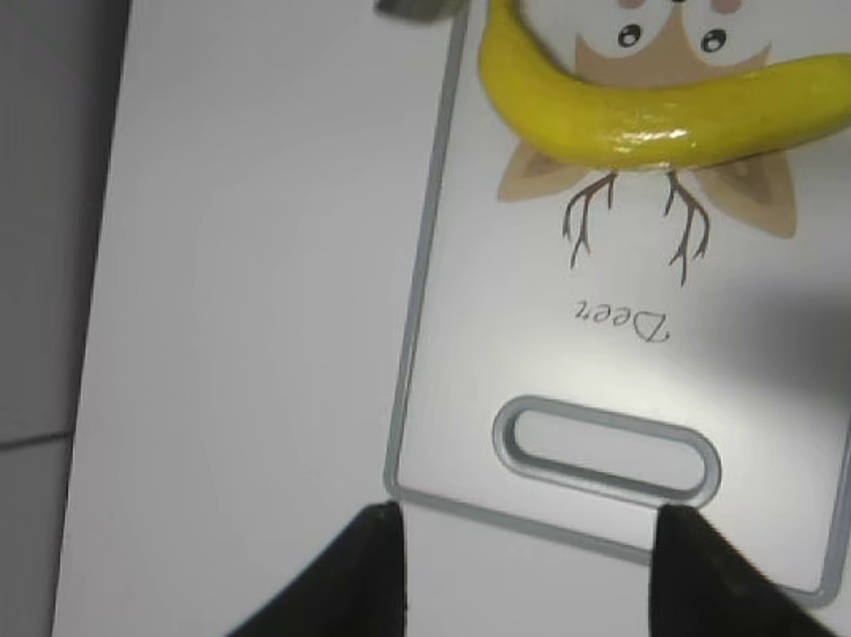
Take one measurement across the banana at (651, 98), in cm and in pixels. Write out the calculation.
Real size ≈ 15.7 cm
Edges: (481, 72), (843, 129)
Apparent size = √((843 − 481)² + (129 − 72)²) = 366 px
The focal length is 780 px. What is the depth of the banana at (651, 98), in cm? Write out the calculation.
Distance = focal length × real size ÷ apparent size = 780 × 15.7 ÷ 366 = 33.5 cm
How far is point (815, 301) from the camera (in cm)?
34.4
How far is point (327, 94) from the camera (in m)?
0.416
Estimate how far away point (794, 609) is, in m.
0.086
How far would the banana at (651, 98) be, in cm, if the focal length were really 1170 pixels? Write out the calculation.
Distance = focal length × real size ÷ apparent size = 1170 × 15.7 ÷ 366 = 50.2 cm
